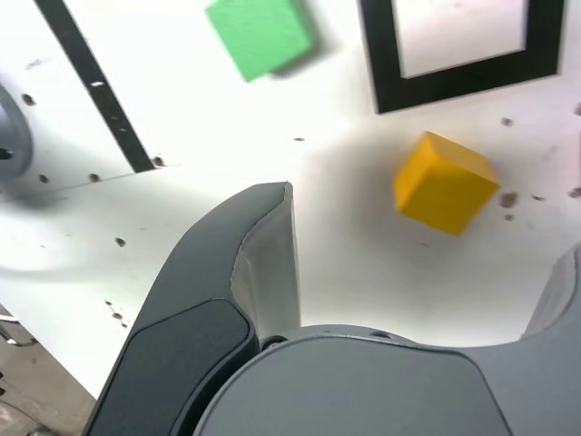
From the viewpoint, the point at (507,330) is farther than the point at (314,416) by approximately 10.0 inches.
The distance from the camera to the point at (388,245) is 10.9 inches.
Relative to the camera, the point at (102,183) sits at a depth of 11.5 inches.
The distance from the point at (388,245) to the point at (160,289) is 8.8 inches.
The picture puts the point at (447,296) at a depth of 11.6 inches.
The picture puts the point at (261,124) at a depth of 9.4 inches.
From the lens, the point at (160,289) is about 3.1 inches away.
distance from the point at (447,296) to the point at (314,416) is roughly 11.0 inches
